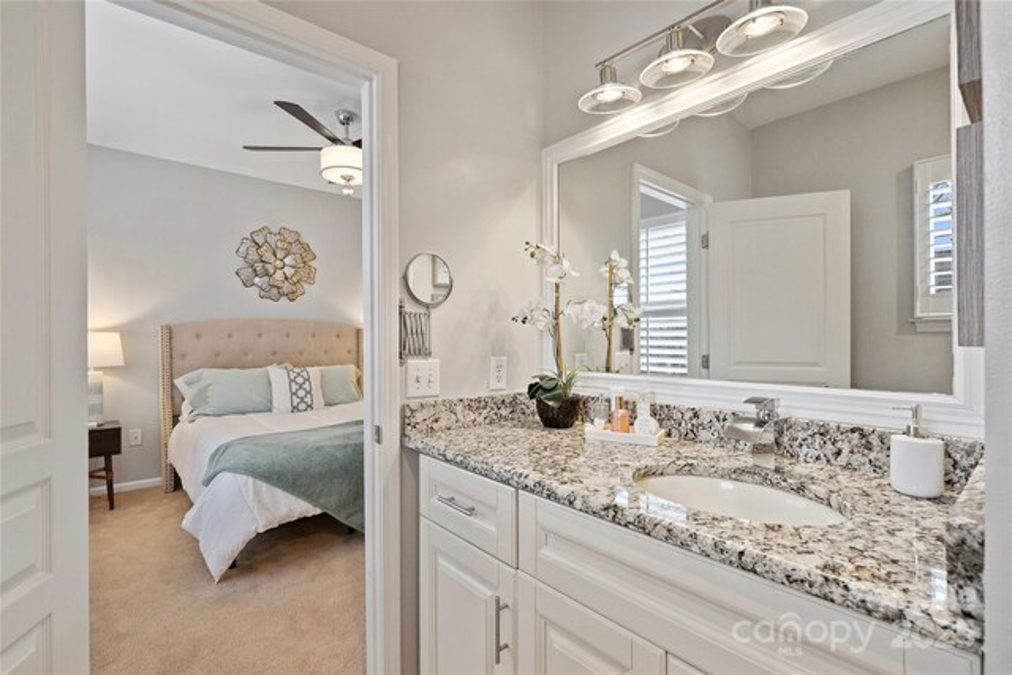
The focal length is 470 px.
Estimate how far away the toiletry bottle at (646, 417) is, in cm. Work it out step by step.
Opposite edges: (646, 392), (646, 435)
True span: about 12.7 cm
Span in pixels = 435 - 392 = 43 px
Depth = focal length * true span / span in pixels = 470 * 12.7 / 43 = 138.8 cm
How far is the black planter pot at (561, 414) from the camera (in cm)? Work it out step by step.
Opposite edges: (536, 410), (580, 410)
True span: about 15.0 cm
Span in pixels = 580 - 536 = 44 px
Depth = focal length * true span / span in pixels = 470 * 15.0 / 44 = 160.2 cm
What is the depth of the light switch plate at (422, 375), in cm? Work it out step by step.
Opposite edges: (422, 358), (422, 398)
True span: about 12.6 cm
Span in pixels = 398 - 358 = 40 px
Depth = focal length * true span / span in pixels = 470 * 12.6 / 40 = 148.1 cm
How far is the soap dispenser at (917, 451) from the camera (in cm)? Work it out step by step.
Opposite edges: (917, 404), (917, 498)
True span: about 17.6 cm
Span in pixels = 498 - 404 = 94 px
Depth = focal length * true span / span in pixels = 470 * 17.6 / 94 = 88.0 cm
